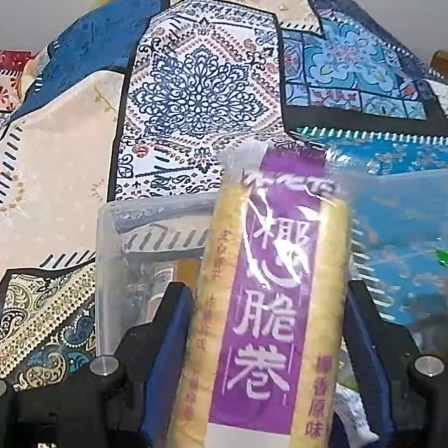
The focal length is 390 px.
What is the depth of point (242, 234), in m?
0.108
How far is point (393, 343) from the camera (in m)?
0.086
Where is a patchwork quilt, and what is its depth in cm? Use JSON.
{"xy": [174, 56], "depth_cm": 39.9}
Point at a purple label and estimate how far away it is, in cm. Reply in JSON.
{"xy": [269, 299], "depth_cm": 10.1}
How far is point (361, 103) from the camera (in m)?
0.445
